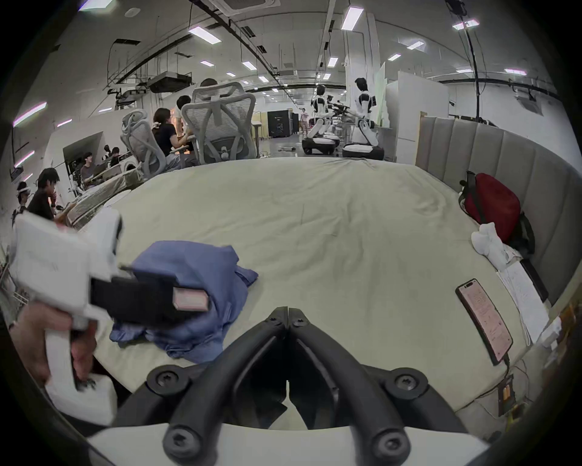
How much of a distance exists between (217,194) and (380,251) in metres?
0.527

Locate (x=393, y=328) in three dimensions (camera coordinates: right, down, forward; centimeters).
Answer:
(13.1, 12.1, 17.5)

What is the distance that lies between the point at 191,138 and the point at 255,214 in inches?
53.59

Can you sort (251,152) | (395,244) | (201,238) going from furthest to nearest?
(251,152), (201,238), (395,244)

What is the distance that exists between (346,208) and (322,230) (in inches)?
4.70

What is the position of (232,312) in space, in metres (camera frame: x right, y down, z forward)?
(-0.076, 0.102, 0.201)

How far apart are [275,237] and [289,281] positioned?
0.373ft

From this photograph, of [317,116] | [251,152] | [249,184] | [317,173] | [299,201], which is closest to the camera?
[299,201]

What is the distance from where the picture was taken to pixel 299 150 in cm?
378.6

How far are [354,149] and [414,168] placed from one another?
1.982 m

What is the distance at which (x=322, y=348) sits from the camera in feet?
0.212

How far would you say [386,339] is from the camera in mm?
165

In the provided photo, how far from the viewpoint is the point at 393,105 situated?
2.139 m

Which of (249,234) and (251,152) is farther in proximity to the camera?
(251,152)

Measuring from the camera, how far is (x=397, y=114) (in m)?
2.065

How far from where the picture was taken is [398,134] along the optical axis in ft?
7.233

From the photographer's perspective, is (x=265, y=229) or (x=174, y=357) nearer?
(x=174, y=357)

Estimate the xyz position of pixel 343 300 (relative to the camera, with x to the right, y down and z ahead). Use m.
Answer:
(0.072, 0.092, 0.219)

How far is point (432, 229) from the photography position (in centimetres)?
33.5

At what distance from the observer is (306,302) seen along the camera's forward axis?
0.222 metres

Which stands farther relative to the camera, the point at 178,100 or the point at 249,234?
the point at 178,100

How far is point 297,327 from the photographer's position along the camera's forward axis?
8.3cm

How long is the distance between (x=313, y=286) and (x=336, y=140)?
393.7cm
